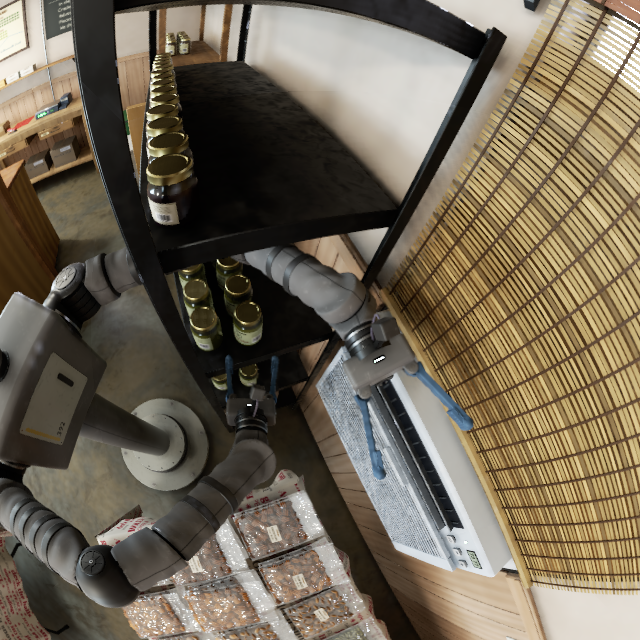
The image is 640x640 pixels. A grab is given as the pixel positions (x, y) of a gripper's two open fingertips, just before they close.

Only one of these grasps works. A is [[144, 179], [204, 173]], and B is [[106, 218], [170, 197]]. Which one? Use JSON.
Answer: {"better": "A", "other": "finger_hits_object"}

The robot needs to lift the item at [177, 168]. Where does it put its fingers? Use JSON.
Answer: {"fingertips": [[139, 193], [204, 178]]}

